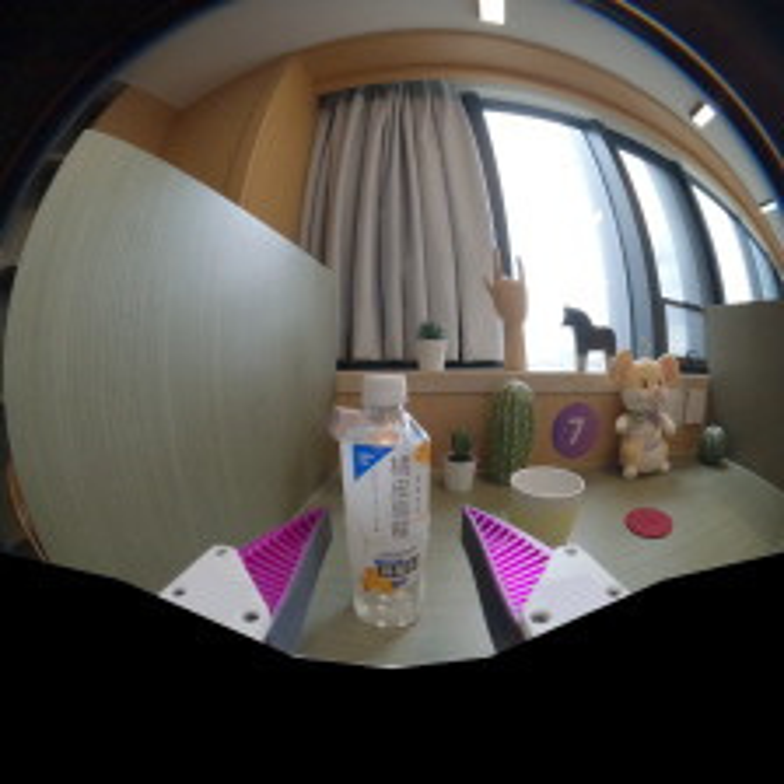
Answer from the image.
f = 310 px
In centimeters, what is the displacement from the camera's optical center to the plush toy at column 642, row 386? Use the axes x forward, y left, z up.

(44.1, -48.0, 0.8)

Relative to the camera, where is the white bottle? Axes are x forward, y left, z up; units are centimeters.

(18.4, 0.4, -4.0)

What would the coordinates of the red disc be in the camera's reference frame (x forward, y left, z up), in centimeters?

(30.3, -36.1, -18.9)

pos of the pale yellow-green cup relative to cam, x forward, y left, z up, in centimeters

(27.9, -15.8, -11.3)

